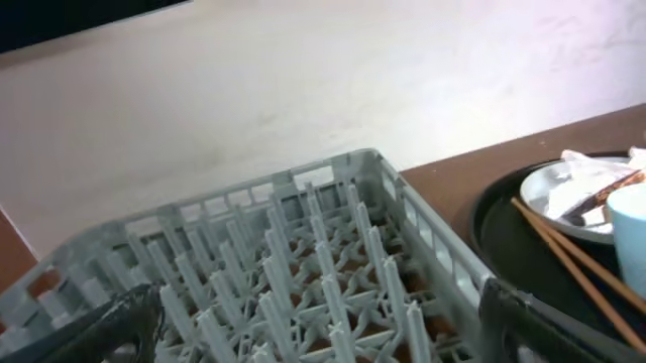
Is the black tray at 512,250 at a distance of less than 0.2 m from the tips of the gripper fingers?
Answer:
Nope.
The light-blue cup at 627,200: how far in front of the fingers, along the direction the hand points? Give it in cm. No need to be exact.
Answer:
17 cm.
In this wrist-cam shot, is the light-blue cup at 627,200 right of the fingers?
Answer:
Yep.
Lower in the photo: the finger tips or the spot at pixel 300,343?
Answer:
The spot at pixel 300,343.
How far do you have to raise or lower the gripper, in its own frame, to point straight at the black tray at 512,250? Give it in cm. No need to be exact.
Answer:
Down: 16 cm.
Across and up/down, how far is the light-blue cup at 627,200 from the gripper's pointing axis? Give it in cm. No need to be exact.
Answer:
Right: 25 cm, then down: 6 cm.
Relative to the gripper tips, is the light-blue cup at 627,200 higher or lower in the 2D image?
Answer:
Higher.
